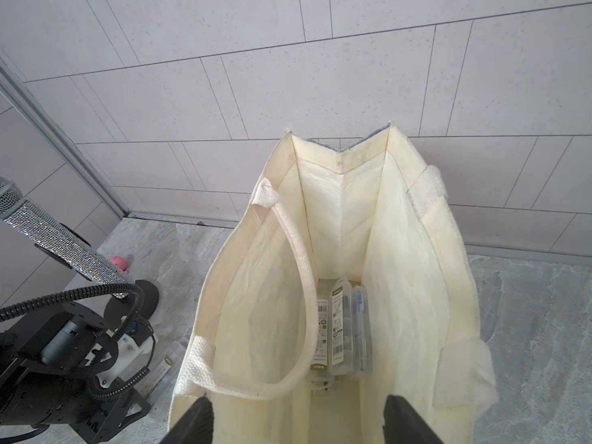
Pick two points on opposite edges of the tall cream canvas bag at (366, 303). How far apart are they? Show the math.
Real span ≈ 20.0 cm
Opposite edges: (197, 315), (476, 296)
Apparent span = sqrt((476 - 197)^2 + (315 - 296)^2) = 280 px
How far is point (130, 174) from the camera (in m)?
0.70
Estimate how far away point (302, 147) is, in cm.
31.3
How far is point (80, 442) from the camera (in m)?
0.44
